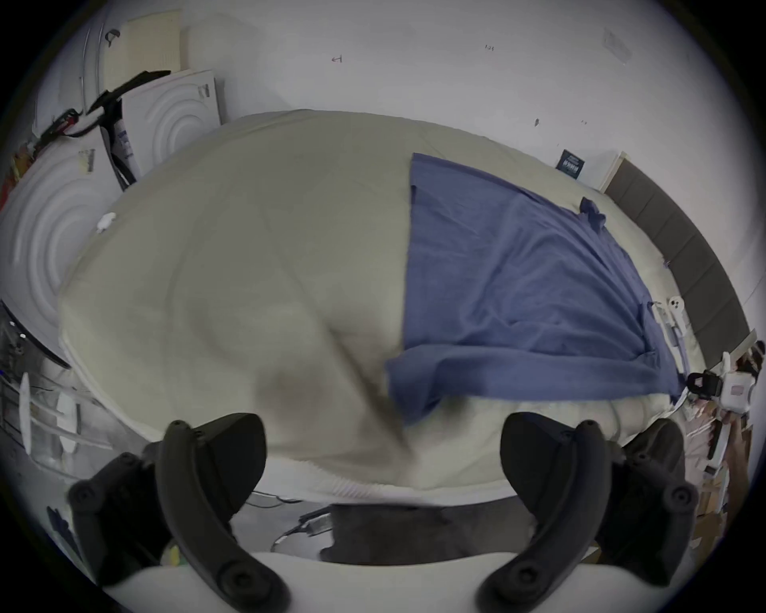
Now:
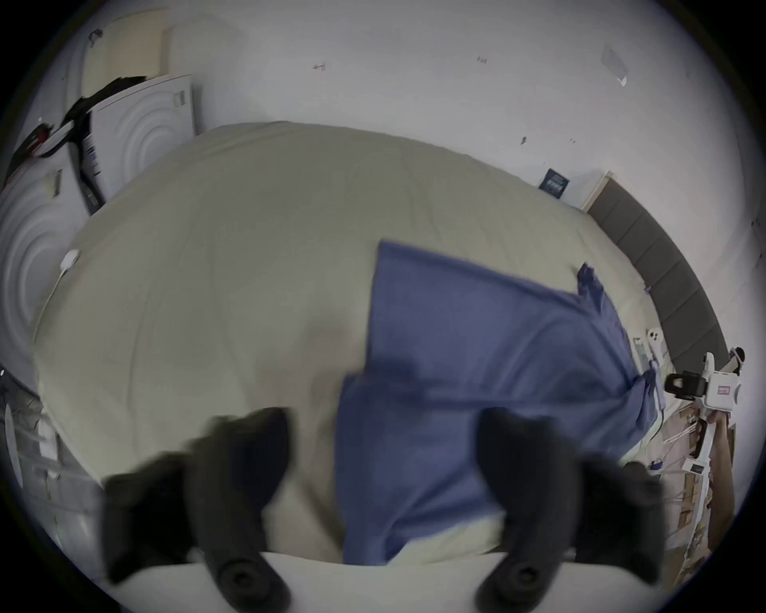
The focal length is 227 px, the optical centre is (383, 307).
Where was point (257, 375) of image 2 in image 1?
[327, 249]
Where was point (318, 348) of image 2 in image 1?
[374, 235]
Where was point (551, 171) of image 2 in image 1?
[566, 152]
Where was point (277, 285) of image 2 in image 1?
[339, 203]
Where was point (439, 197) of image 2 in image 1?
[460, 162]
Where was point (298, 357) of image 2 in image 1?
[359, 239]
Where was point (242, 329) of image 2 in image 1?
[314, 226]
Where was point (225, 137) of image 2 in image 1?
[265, 123]
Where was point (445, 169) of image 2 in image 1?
[464, 145]
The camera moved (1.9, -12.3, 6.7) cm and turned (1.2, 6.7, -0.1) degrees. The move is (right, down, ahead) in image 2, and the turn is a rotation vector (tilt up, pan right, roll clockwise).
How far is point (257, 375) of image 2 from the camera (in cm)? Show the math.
Match in image 1: (327, 249)
Lens distortion: too large to triangulate
Estimated depth ≈ 17.7 cm
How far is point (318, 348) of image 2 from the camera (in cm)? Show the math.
Match in image 1: (374, 235)
Lens distortion: small
Without the rotation = (374, 235) rotated by (-1.2, -6.7, 0.1) degrees = (347, 239)
Disparity in y = 239 − 348 = -109 px
Pixels from centre = 239 − 307 = -68 px
Depth = (focal length × move down − pixels from centre × move ahead) / disparity = (227 × (-12.3) − (-68) × 6.7) / (-109) = (-2792.1 − (-455.6)) / (-109) = -2336.5 / (-109) = 21.4 cm
